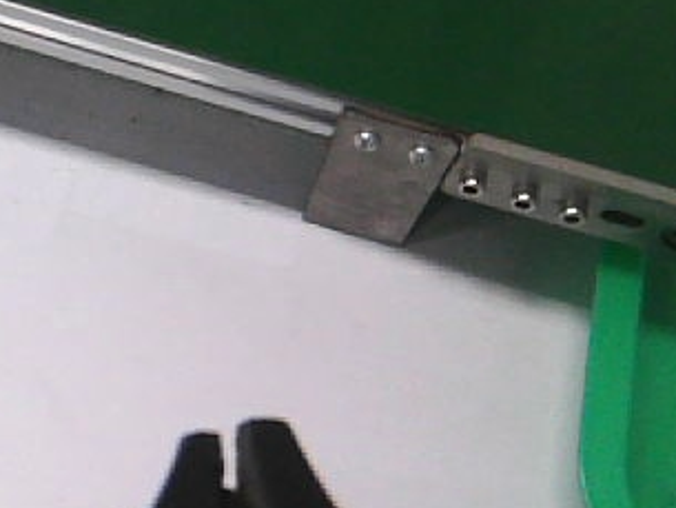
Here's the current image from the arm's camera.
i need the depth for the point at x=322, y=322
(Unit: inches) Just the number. 13.6
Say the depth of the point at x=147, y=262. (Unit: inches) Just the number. 13.4
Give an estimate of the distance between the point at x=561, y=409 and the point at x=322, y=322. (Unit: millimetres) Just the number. 78
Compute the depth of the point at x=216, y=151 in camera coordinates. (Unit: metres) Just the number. 0.352
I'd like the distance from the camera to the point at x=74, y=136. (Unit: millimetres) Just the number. 351
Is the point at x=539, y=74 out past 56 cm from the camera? No.
